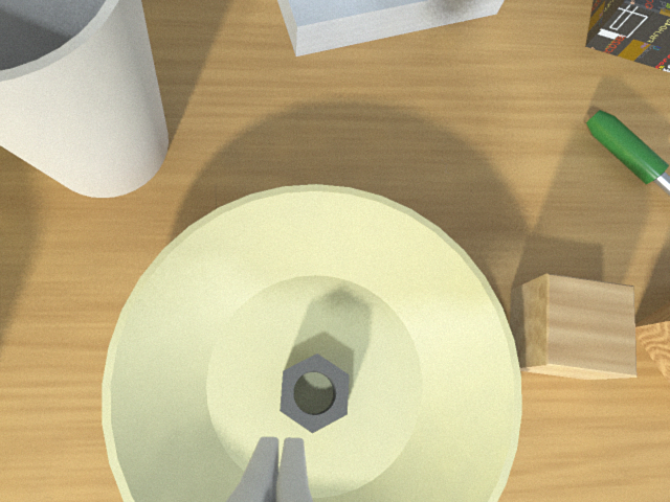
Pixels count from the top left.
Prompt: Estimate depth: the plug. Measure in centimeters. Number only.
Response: 25.0

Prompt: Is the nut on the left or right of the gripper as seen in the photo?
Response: right

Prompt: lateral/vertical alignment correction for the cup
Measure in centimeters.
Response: left 5.8 and up 9.1

